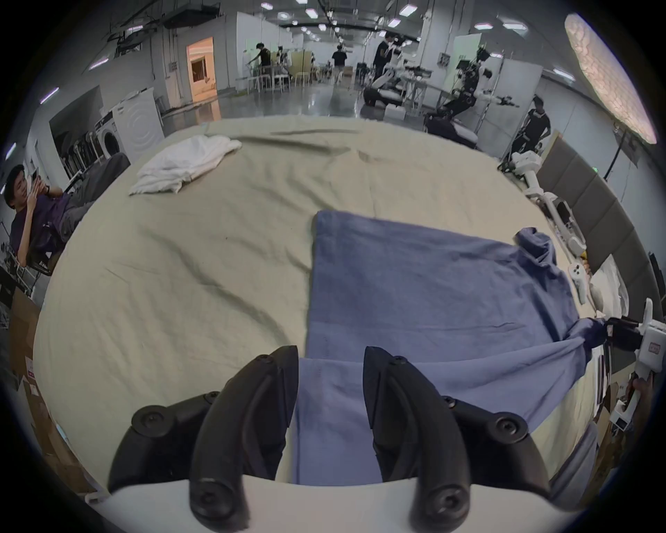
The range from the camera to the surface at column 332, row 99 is 281.9 cm.
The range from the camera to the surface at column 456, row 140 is 173.8 cm.
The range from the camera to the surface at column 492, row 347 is 19.4 cm.
